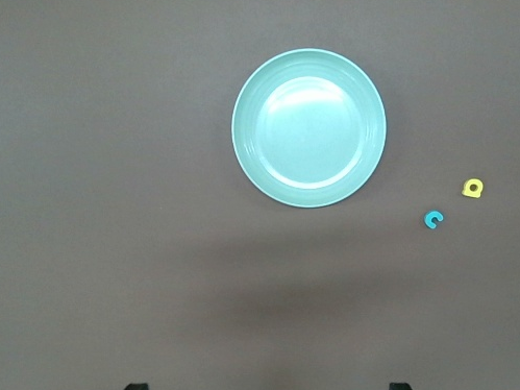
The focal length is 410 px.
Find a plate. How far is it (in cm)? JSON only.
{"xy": [310, 114], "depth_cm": 52.7}
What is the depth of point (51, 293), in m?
0.596
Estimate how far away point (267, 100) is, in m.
0.522
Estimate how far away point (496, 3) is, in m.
0.500
